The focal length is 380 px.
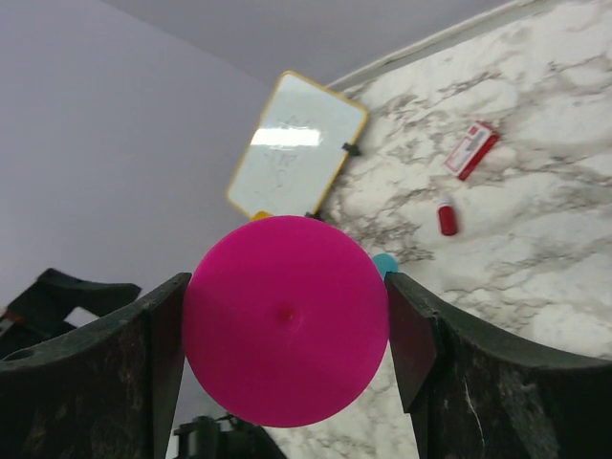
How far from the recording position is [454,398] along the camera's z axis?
0.259ft

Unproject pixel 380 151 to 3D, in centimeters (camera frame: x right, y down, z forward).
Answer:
(12.3, -13.6, 64.3)

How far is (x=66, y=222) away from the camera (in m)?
0.781

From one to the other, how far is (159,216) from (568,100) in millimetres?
790

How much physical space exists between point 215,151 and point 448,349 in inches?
35.86

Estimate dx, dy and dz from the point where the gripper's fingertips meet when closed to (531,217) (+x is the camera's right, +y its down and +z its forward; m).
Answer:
(0.245, -0.033, 0.249)

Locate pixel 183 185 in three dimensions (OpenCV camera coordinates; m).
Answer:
(-0.296, -0.108, 0.894)

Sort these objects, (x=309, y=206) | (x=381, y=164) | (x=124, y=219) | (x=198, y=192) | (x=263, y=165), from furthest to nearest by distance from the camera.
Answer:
1. (x=198, y=192)
2. (x=124, y=219)
3. (x=263, y=165)
4. (x=309, y=206)
5. (x=381, y=164)

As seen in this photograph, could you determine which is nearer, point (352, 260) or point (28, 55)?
point (352, 260)

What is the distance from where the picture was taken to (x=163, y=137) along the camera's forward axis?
2.836 feet

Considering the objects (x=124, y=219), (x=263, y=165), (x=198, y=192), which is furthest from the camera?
(x=198, y=192)

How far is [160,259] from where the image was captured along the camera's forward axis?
0.880 meters

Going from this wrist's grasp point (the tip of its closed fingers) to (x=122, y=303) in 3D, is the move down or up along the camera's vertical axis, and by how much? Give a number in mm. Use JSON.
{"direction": "down", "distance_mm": 58}

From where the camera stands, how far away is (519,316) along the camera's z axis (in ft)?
1.247

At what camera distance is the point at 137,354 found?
9.1 centimetres

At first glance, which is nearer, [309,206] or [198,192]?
[309,206]

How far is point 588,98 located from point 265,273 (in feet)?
1.385

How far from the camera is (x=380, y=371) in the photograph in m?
0.511

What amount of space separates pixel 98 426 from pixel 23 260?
858 mm

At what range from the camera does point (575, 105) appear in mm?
391

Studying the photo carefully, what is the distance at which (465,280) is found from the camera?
44.2 centimetres

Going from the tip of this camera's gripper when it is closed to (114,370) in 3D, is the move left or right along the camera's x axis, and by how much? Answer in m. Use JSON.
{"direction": "left", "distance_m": 0.035}

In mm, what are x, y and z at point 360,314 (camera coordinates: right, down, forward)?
(18, 28, 129)

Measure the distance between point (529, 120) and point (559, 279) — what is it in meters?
0.188

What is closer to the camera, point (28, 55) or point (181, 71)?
point (28, 55)

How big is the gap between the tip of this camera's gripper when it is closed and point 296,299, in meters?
0.022

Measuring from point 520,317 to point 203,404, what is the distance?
2.740ft
